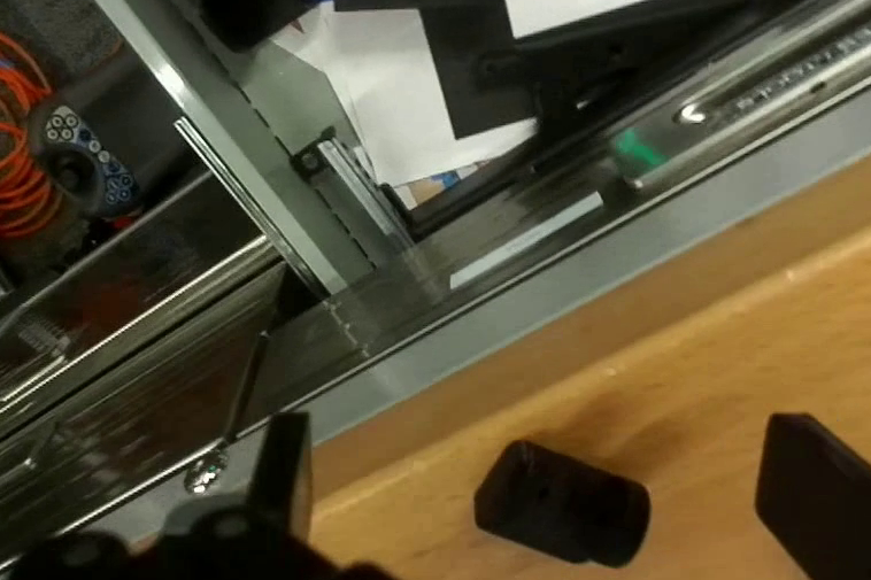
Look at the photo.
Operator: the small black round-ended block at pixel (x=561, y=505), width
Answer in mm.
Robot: 29
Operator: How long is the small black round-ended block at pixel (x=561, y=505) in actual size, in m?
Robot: 0.047
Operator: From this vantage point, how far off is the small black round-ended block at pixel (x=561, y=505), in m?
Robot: 0.233
